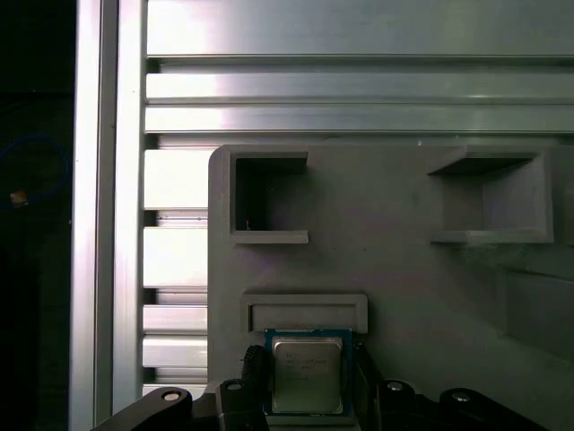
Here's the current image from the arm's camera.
Question: Between the cpu at (307, 375) and the grey fixture plate at (404, 243), what's the distance? Report lengths in m. Digits only.
Answer: 0.078

Question: Depth estimate for the point at (135, 294), please. Report lengths in m. Digits only.
Answer: 0.182

Question: So is the point at (176, 166) further from the camera than 0.07 m, would you say?
Answer: Yes

Question: What's the straight distance from the point at (500, 338) over to the point at (88, 416)? Report lengths in m. Digits only.
Answer: 0.211

Question: So how far away from us is the cpu at (307, 375) in this picture? Report lengths in m. Digits only.
Answer: 0.143

Question: What's the as-the-crow-flies distance from the point at (176, 166) to the point at (507, 21)? Report lengths in m. Digits only.
Answer: 0.190

Question: Work out how far the grey fixture plate at (404, 243) is from the camera's viewpoint. Report lengths in m. Digits only.
Answer: 0.174

Question: Check: the point at (166, 52) nearer than 0.08 m to camera?
Answer: No

